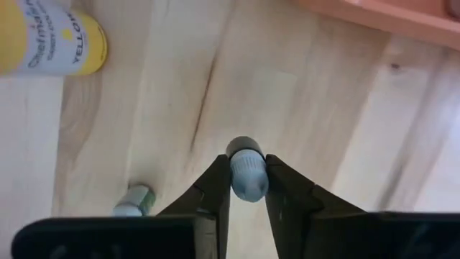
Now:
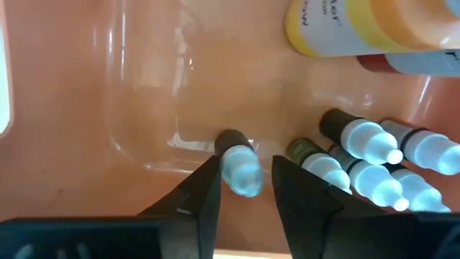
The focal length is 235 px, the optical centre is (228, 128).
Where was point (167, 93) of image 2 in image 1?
out of view
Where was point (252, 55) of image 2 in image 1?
out of view
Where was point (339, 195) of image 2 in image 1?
on the gripper
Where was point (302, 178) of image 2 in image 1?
on the gripper
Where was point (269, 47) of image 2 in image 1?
out of view
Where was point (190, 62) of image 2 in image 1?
out of view
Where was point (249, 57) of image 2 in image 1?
out of view
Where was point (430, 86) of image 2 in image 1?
out of view
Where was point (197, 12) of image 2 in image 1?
out of view
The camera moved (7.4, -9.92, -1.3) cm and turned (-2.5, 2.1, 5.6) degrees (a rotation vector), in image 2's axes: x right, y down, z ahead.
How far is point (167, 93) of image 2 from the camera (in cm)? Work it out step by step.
Match in image 1: out of view, so can't triangulate
Depth ≈ 12.6 cm
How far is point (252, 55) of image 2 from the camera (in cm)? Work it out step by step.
Match in image 1: out of view, so can't triangulate
Depth ≈ 12.4 cm
